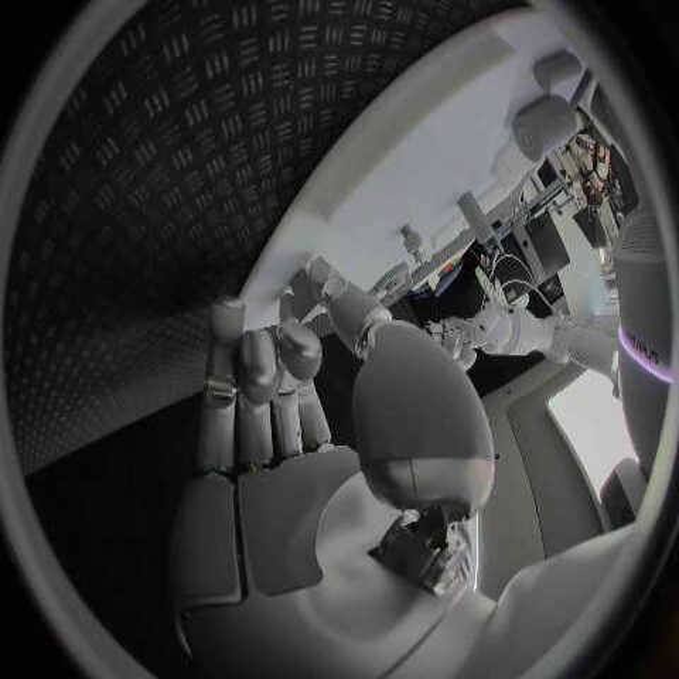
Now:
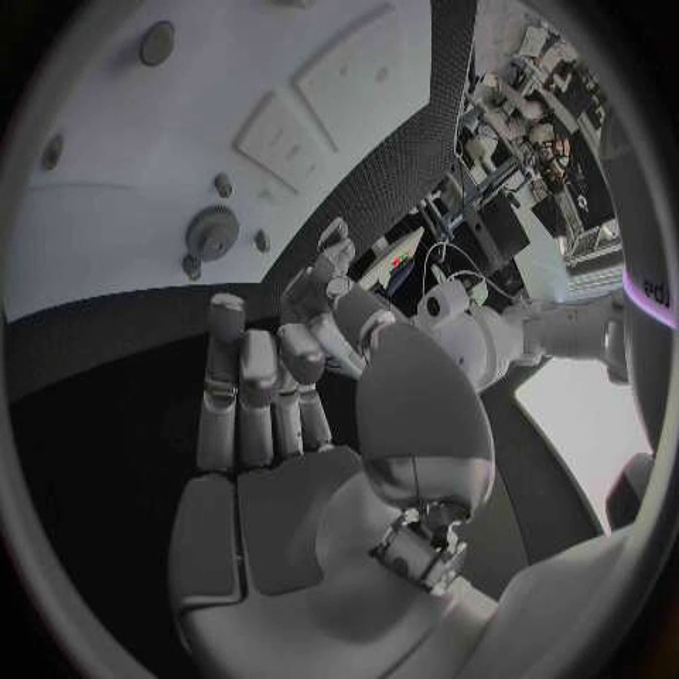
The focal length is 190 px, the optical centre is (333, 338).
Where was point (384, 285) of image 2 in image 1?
[432, 286]
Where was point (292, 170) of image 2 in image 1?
[440, 243]
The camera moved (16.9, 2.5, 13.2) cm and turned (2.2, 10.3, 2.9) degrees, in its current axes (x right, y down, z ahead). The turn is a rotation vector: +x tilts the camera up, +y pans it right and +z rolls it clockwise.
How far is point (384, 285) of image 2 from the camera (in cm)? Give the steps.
Match in image 1: (432, 286)
Lens distortion: too large to triangulate
Depth ≈ 184.6 cm
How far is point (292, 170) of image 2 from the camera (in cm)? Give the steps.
Match in image 1: (440, 243)
Lens distortion: too large to triangulate
Depth ≈ 17.9 cm
